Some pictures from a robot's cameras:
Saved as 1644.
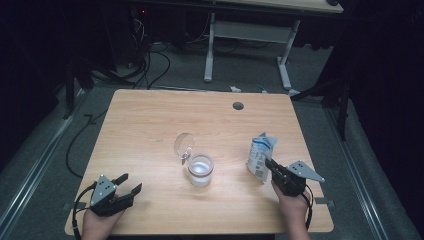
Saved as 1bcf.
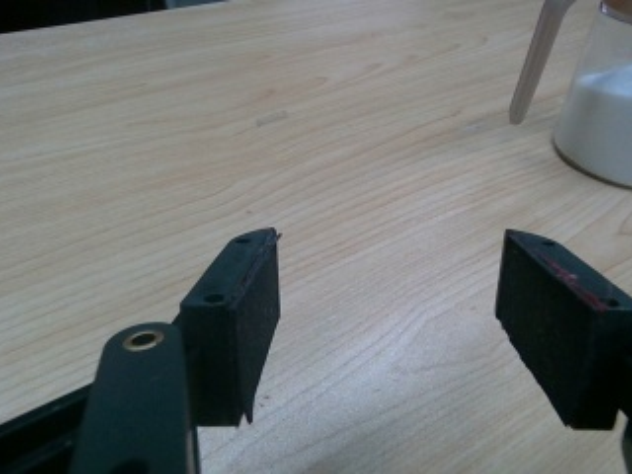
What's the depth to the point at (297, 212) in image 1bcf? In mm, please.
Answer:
207mm
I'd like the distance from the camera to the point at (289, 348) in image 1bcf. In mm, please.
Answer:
153mm
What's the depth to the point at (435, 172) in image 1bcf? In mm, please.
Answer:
227mm
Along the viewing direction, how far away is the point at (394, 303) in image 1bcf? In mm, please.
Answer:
165mm
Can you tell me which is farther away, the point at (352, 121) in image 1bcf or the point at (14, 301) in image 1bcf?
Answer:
The point at (352, 121) in image 1bcf
